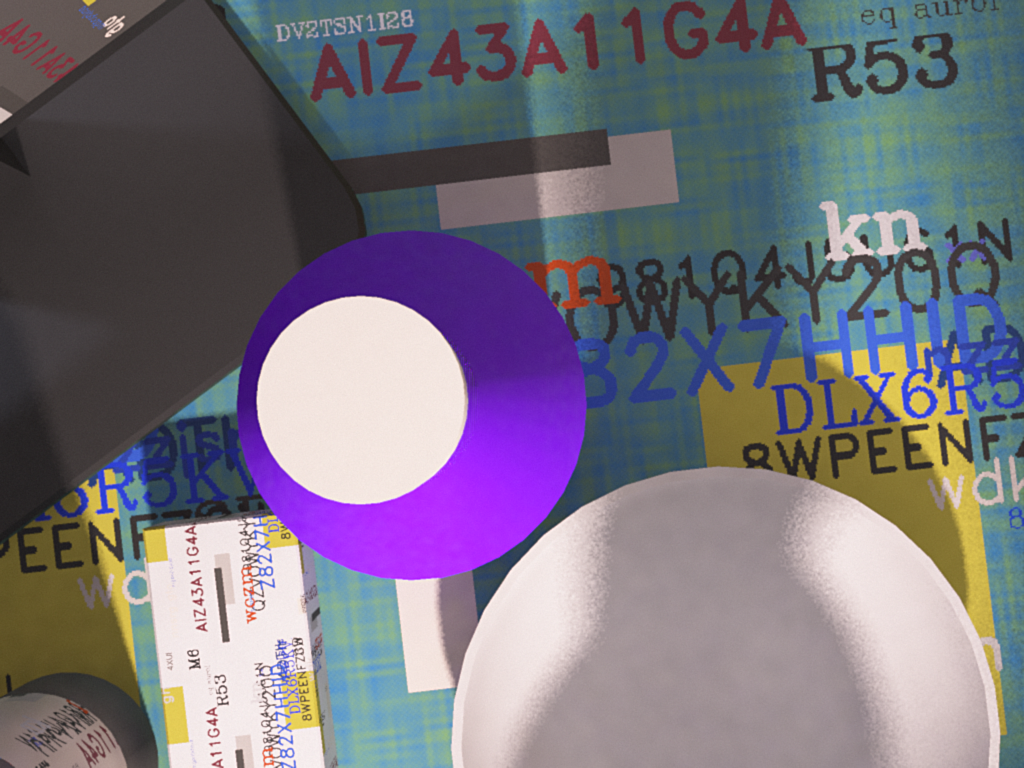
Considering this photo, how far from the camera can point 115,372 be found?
0.52 meters

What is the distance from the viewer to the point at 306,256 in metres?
0.52

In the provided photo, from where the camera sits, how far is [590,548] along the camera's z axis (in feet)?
1.66

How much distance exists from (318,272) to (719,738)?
260mm

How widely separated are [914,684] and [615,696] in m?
0.10

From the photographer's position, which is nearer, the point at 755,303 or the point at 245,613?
the point at 245,613

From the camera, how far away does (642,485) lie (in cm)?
48.6

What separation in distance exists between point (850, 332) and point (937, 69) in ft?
0.31

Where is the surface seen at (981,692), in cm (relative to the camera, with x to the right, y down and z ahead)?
(14.4, 9.5, 48.7)

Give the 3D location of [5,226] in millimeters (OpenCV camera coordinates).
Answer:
(-167, -52, 521)

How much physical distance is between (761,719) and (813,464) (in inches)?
3.39

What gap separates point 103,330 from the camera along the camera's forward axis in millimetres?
520

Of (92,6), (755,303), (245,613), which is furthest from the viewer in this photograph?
(755,303)

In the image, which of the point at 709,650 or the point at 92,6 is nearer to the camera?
the point at 92,6

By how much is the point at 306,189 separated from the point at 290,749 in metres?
0.18

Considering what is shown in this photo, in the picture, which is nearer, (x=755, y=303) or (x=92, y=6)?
(x=92, y=6)

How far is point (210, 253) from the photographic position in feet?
1.71

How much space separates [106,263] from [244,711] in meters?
0.15

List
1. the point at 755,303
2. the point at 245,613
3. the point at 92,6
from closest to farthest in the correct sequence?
the point at 92,6
the point at 245,613
the point at 755,303

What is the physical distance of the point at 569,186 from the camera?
20.90 inches

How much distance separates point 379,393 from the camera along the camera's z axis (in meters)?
0.23

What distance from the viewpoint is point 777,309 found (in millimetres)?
530

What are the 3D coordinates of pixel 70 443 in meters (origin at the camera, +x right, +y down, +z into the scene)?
(-0.145, 0.020, 0.519)
